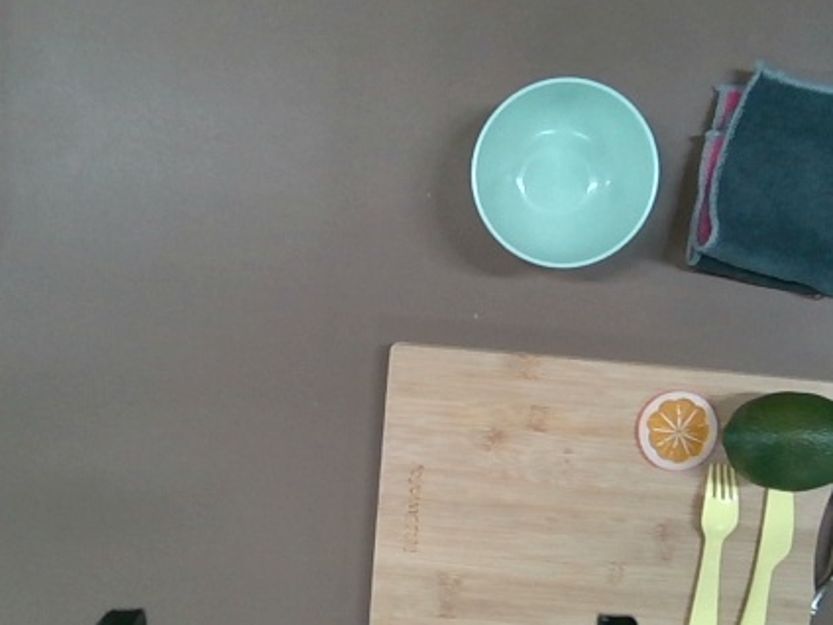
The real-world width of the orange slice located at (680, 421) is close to 56 mm.
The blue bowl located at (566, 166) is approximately 120 mm in width.
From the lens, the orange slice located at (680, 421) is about 545 mm away.
